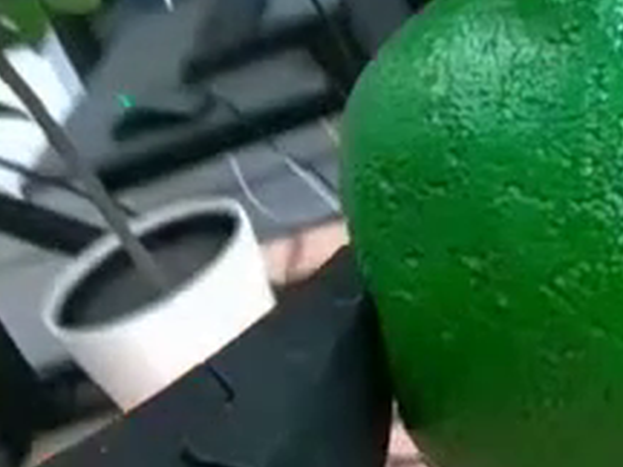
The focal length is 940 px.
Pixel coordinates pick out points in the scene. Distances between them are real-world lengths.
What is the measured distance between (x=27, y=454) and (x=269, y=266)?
232 mm

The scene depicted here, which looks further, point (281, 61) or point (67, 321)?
point (281, 61)

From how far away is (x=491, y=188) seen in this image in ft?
0.273

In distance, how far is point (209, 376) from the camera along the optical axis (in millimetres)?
75

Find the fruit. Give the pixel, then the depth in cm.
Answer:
[416, 332], 8.9 cm

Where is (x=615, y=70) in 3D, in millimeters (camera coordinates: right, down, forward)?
(28, -15, 81)

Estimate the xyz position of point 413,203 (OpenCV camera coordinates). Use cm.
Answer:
(1.0, -0.3, 8.7)

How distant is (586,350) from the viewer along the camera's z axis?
8.3 cm

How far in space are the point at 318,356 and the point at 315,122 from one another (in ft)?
3.273

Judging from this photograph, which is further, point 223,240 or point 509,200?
point 223,240

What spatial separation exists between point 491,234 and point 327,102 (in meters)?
0.977

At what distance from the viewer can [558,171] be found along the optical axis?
81 mm

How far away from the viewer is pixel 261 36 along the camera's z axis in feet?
3.696

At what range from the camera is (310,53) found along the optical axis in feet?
3.588

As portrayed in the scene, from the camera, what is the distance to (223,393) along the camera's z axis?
7.2cm

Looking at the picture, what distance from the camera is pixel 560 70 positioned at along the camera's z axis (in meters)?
0.082

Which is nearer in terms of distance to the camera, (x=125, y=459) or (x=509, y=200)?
(x=125, y=459)
